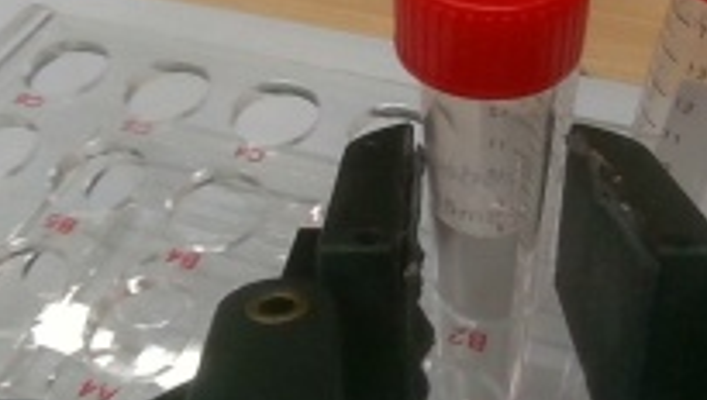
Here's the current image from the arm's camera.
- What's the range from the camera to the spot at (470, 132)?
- About 7.0 centimeters.
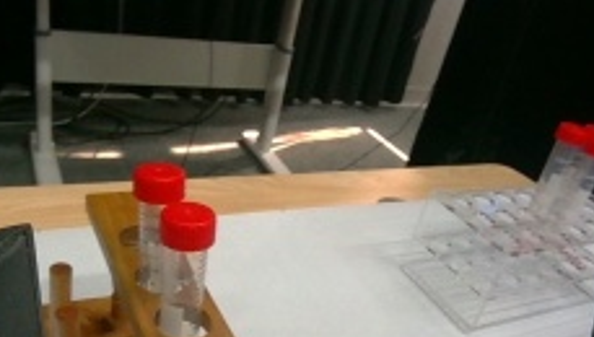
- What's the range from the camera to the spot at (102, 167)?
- About 173.5 centimeters.
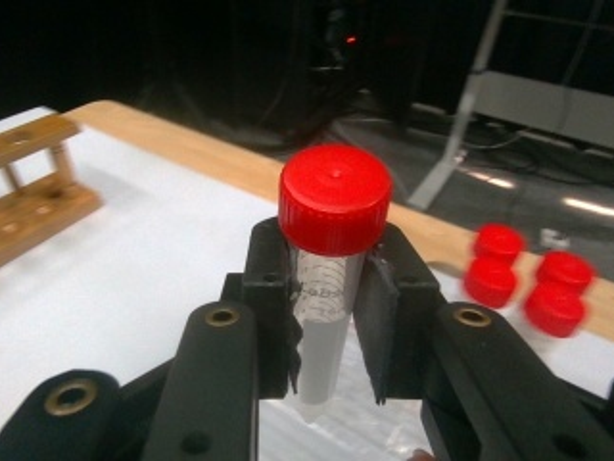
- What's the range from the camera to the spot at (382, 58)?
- About 183.4 centimeters.
